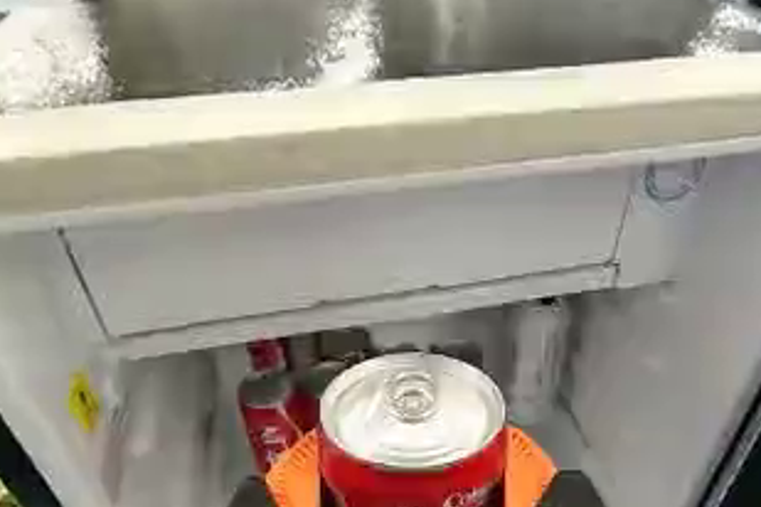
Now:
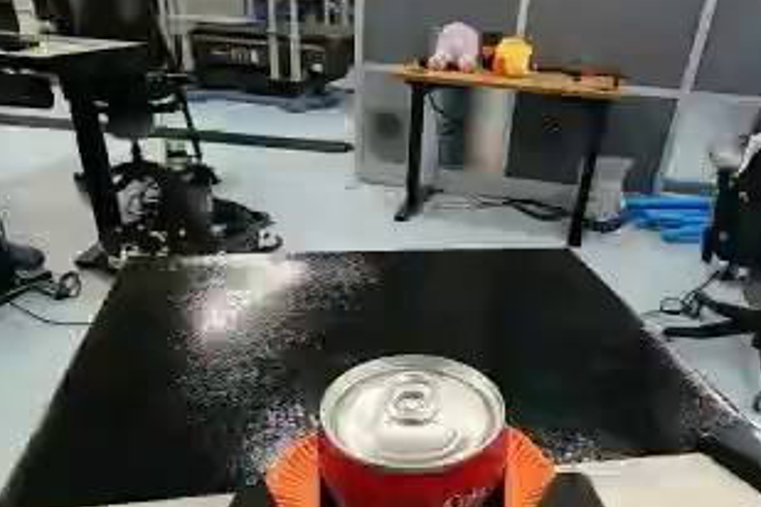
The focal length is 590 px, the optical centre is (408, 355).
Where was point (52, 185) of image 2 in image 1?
hidden
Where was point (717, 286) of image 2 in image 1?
hidden
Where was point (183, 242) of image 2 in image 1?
hidden
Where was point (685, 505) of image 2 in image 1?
out of view
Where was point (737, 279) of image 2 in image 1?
out of view
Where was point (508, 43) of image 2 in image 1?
out of view
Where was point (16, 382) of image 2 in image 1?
hidden
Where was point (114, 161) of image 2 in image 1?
hidden
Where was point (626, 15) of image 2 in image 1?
out of view
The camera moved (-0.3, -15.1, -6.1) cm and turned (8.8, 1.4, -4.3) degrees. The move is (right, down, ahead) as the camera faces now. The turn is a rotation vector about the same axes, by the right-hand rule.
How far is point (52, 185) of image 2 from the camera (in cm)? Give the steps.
In image 1: hidden, so can't triangulate
Estimated depth ~ 322.1 cm
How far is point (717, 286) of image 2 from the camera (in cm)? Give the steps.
In image 1: hidden, so can't triangulate
Estimated depth ~ 249.4 cm
